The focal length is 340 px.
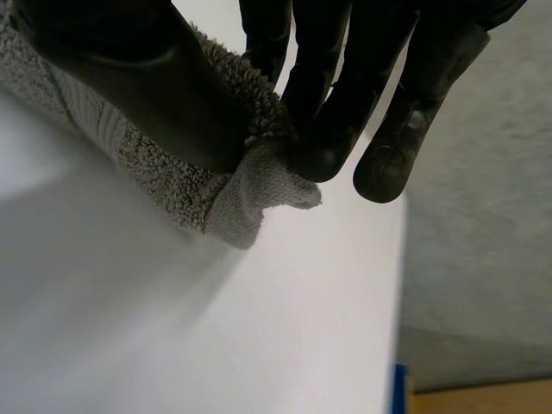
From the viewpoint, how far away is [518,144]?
587 mm

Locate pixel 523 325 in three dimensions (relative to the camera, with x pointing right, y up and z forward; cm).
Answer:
(54.7, -26.5, 73.3)

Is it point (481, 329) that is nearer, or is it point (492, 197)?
point (492, 197)

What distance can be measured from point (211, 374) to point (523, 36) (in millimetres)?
638

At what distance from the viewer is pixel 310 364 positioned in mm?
287

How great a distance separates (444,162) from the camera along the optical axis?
650 millimetres

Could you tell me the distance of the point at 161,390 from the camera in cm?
18.4

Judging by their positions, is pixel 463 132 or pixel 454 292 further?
pixel 454 292

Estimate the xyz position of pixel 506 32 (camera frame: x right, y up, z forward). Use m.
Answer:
(0.364, 0.268, 0.524)

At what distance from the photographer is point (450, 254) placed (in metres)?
0.731

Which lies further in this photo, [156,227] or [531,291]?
[531,291]

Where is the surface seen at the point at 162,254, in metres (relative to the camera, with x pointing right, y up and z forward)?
(-0.066, -0.030, 0.204)

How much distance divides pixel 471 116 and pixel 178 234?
1.927 feet

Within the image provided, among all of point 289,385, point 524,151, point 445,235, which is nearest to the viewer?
point 289,385

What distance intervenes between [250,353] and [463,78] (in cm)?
57.4

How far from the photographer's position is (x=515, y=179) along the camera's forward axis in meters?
0.615

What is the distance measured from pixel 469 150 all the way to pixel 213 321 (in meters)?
0.595

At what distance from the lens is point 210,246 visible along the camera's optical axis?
233 millimetres

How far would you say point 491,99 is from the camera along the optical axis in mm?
572

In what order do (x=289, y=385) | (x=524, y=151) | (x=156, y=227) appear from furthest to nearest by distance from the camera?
1. (x=524, y=151)
2. (x=289, y=385)
3. (x=156, y=227)

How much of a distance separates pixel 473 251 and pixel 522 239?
0.294 feet

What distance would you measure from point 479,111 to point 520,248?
0.942ft

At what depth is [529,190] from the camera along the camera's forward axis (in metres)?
0.613
